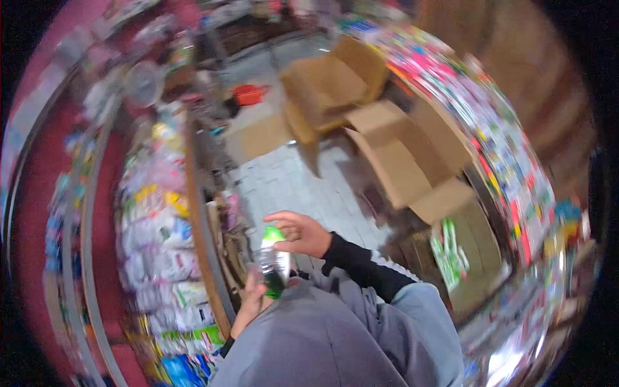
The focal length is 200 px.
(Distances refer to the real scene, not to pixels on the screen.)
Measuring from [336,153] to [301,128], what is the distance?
0.415 metres

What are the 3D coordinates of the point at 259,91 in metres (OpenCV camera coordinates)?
(-0.443, -1.077, 1.872)

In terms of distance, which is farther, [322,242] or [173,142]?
[173,142]

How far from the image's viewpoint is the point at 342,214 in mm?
1367

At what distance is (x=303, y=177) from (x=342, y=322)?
4.417 feet

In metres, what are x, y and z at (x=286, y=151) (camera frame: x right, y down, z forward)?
(-0.120, -0.342, 1.609)

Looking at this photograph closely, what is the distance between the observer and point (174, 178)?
27.82 inches

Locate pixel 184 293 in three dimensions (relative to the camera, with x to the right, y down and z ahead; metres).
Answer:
(-0.387, 0.334, 0.510)

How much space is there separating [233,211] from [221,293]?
595 mm

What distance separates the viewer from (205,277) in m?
0.613

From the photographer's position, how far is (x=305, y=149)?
126.0cm

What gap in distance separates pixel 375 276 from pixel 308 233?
0.151 m

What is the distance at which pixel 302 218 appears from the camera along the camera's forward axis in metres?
0.352

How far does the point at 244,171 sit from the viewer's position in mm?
1633

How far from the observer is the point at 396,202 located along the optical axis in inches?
24.58

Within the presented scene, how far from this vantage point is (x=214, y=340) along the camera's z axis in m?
0.474

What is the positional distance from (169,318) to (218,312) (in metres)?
0.187

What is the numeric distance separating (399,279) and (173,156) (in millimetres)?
914

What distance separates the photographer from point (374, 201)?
1266 millimetres
